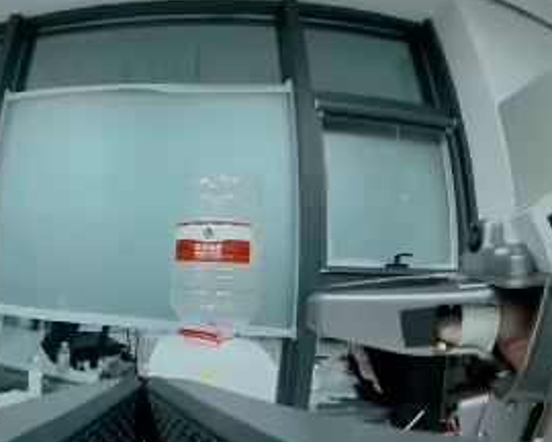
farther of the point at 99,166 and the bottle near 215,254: point at 99,166
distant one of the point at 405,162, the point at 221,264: point at 405,162
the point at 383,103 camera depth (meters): 1.61
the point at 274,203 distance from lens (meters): 1.47
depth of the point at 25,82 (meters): 1.30
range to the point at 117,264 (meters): 1.25
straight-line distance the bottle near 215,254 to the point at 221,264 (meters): 0.03
